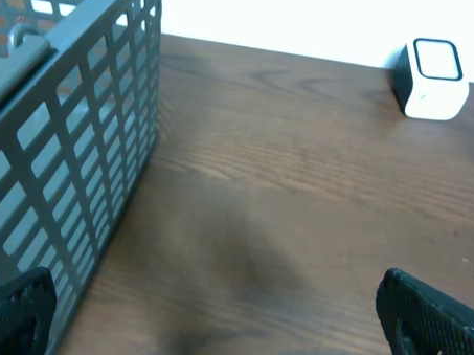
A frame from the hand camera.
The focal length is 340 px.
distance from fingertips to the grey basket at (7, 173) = 115 mm
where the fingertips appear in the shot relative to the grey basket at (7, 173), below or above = below
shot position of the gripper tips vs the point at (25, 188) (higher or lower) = lower
